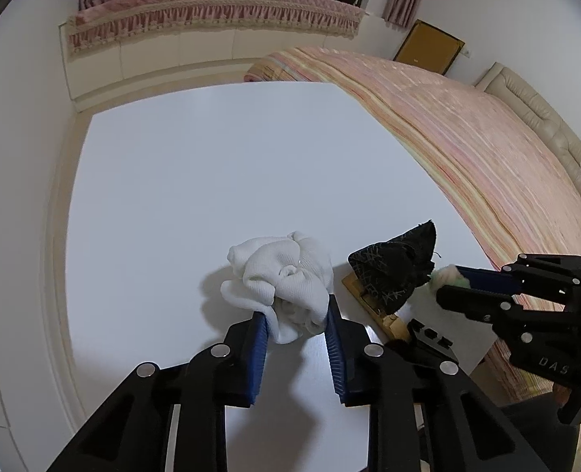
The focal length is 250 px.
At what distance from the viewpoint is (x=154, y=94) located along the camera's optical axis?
1100 millimetres

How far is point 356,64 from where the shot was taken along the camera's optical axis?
67.9 centimetres

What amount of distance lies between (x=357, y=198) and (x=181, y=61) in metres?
1.525

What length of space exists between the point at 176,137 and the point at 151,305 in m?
0.153

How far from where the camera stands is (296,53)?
691 mm

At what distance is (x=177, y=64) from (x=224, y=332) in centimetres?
158.9

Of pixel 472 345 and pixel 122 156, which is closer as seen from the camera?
pixel 472 345

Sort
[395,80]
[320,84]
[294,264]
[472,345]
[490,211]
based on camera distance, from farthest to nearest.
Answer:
[395,80], [490,211], [320,84], [472,345], [294,264]

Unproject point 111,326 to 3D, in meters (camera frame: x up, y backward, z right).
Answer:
(-0.050, -0.107, -0.102)

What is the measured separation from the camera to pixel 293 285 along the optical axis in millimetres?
105

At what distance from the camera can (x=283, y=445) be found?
0.308ft

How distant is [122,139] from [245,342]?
0.221 metres

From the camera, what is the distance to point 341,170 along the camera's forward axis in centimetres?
21.4

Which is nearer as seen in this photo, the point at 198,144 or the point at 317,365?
the point at 317,365

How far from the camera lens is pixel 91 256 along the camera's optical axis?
4.93 inches

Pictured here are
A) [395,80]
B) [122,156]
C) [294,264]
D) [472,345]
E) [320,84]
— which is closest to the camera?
[294,264]

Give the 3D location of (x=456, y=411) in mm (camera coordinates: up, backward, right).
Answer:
(-47, -43, 45)

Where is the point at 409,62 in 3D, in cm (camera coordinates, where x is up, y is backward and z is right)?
(198.1, -208.5, 132.4)

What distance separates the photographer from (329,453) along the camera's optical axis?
94 mm

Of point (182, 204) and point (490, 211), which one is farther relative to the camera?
point (490, 211)

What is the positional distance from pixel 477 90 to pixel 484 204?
6.086 ft

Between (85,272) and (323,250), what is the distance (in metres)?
0.149

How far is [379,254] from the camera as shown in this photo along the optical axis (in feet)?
0.428
